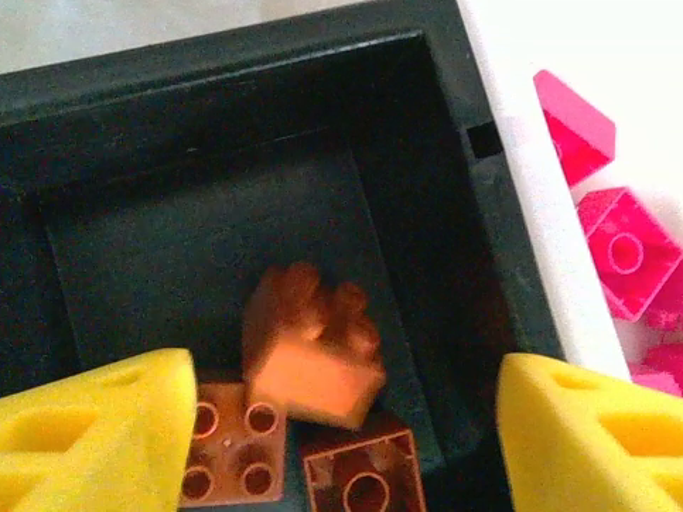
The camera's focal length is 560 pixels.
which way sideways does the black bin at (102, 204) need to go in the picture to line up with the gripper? Right.
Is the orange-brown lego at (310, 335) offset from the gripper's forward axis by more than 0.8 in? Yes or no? Yes.
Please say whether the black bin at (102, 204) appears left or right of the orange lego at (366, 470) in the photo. Left.
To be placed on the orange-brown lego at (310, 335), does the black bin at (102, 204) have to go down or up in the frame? Down.
